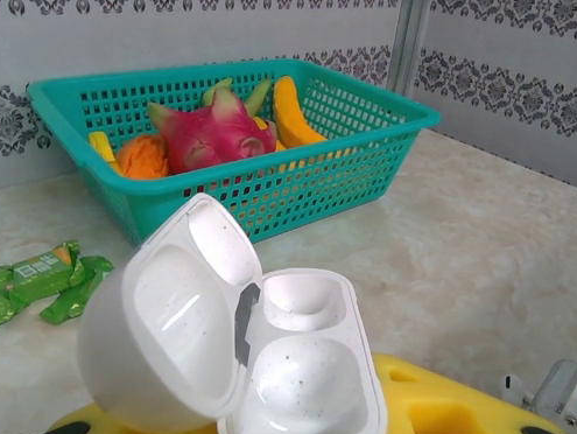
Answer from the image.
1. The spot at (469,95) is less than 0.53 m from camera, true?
No
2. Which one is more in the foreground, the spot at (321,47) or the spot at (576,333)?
spot at (576,333)
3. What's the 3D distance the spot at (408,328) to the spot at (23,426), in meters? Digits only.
0.261
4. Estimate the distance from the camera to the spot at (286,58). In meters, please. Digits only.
0.624
